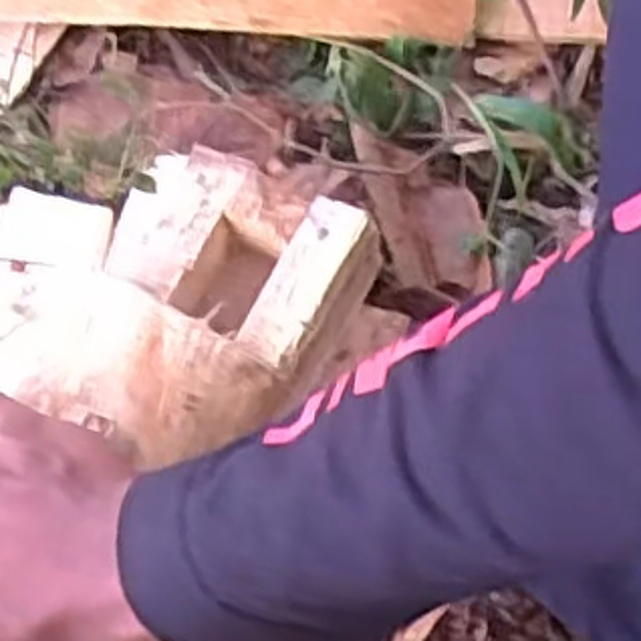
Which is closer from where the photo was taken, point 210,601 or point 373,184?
point 210,601

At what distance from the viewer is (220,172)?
517mm

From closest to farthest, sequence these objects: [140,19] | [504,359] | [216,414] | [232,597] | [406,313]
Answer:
[504,359], [232,597], [216,414], [406,313], [140,19]

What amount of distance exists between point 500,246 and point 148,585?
26.3 cm

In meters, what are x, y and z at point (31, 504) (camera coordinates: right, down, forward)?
(-0.099, 0.063, 0.406)

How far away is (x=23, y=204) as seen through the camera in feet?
1.928

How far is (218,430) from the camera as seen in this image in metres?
0.465

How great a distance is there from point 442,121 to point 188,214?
0.520ft

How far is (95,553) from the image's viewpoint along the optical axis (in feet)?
1.285

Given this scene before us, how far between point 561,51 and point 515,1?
1.71 inches

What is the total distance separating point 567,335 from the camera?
0.295m

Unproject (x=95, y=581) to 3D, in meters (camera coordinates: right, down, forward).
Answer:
(-0.073, 0.085, 0.387)

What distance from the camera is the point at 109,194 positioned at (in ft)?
1.933

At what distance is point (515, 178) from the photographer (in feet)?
1.879

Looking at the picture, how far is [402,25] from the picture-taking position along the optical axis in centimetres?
62.1

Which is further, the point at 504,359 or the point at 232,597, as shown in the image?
the point at 232,597

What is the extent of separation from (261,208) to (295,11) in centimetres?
16.4

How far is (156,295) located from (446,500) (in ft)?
0.707

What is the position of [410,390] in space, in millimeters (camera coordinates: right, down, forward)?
(25, 19, 329)

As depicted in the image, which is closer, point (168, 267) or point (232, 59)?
point (168, 267)

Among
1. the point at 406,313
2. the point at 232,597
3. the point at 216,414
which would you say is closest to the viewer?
the point at 232,597

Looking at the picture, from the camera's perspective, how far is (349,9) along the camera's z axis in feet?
2.045

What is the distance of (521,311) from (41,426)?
19.9cm
